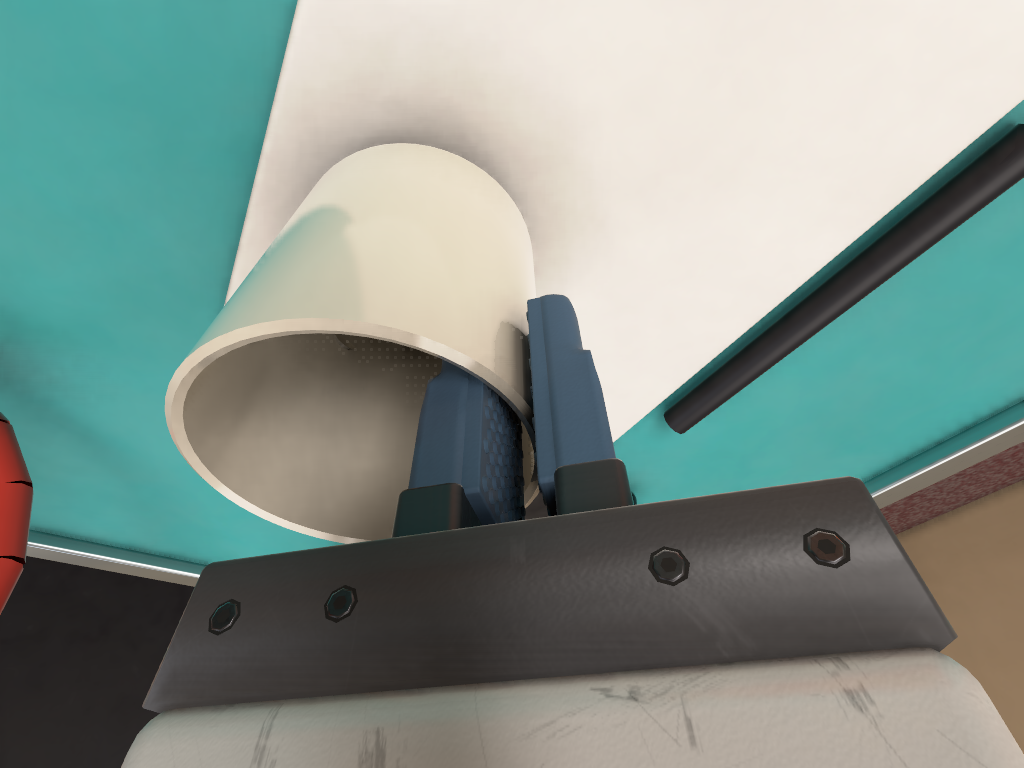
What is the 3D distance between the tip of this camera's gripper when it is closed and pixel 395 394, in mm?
74

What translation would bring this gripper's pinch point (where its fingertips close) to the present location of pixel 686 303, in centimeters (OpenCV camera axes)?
(7.7, -3.0, 9.3)

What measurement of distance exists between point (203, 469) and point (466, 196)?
9.9 centimetres

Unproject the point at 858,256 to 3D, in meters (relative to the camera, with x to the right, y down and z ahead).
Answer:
(0.149, -0.055, 0.210)

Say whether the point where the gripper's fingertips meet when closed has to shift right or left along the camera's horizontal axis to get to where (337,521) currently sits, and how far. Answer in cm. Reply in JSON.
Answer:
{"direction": "left", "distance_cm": 5.6}

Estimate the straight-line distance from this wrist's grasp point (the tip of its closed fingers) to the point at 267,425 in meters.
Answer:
0.079

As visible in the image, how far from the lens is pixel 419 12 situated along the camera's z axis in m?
0.147

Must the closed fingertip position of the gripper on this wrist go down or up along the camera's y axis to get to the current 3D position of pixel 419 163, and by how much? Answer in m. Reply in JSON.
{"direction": "up", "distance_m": 0.057}

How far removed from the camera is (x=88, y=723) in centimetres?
86.5

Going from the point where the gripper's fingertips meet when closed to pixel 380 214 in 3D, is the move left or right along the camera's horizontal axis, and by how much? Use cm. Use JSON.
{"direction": "left", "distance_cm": 3.5}

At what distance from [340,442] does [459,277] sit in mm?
83

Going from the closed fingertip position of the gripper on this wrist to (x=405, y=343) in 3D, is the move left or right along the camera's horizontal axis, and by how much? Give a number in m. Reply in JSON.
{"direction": "left", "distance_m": 0.023}

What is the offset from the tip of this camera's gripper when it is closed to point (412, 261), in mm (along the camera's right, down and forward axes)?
(-24, -20, -26)

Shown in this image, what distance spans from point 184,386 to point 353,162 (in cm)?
8.4

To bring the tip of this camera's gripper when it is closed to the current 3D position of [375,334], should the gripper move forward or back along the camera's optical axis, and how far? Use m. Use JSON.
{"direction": "back", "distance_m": 0.043}

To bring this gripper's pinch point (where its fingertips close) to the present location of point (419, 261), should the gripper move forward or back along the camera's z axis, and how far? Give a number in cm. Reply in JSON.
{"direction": "back", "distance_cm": 2.5}

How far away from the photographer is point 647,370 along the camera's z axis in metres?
0.254

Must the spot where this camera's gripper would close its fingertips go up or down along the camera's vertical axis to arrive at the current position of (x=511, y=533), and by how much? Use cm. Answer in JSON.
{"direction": "down", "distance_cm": 2.7}

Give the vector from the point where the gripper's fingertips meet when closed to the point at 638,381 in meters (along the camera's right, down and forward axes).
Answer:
(0.064, 0.005, 0.129)

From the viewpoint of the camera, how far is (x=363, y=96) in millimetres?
163
